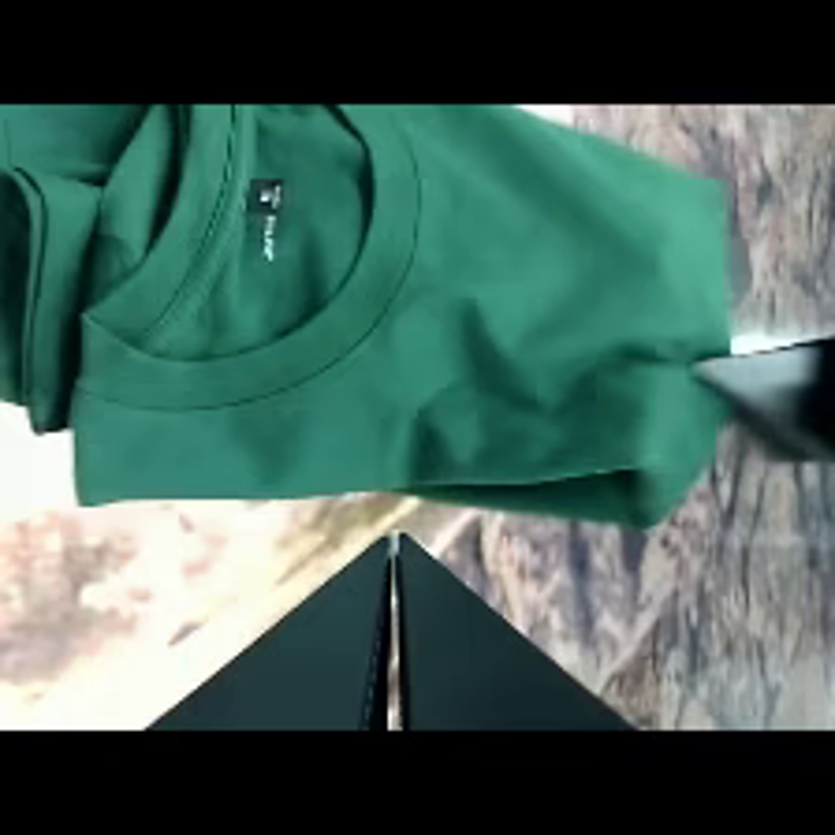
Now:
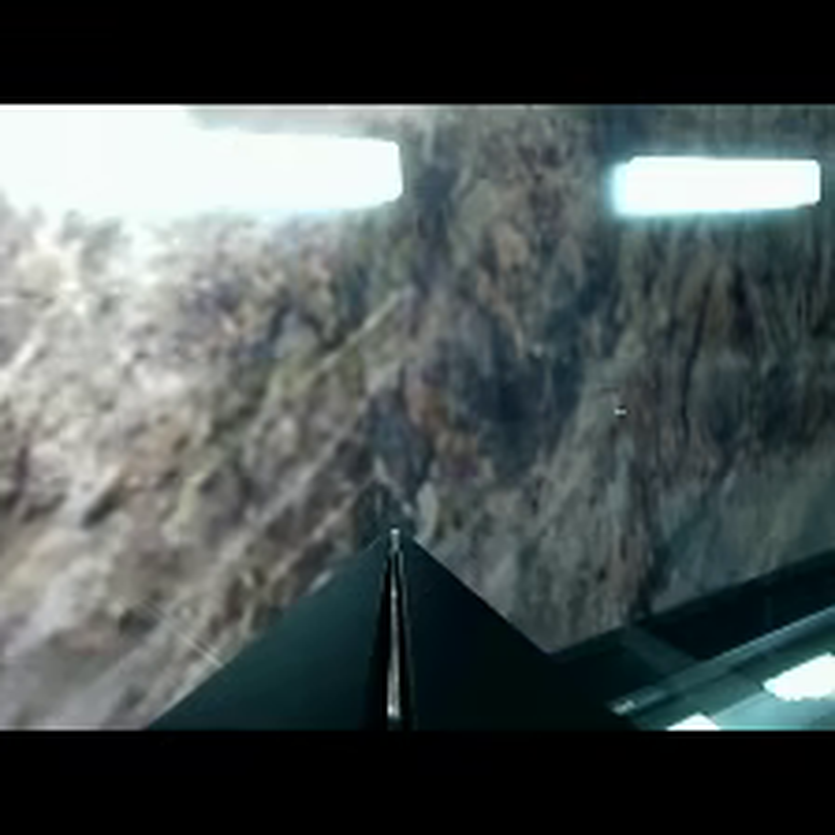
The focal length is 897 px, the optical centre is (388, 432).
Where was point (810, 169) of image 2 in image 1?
out of view
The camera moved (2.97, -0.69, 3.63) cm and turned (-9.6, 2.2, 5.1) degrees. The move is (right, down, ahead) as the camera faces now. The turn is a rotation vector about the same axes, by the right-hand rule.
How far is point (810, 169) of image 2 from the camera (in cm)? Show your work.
Match in image 1: out of view, so can't triangulate
Depth ≈ 59.7 cm
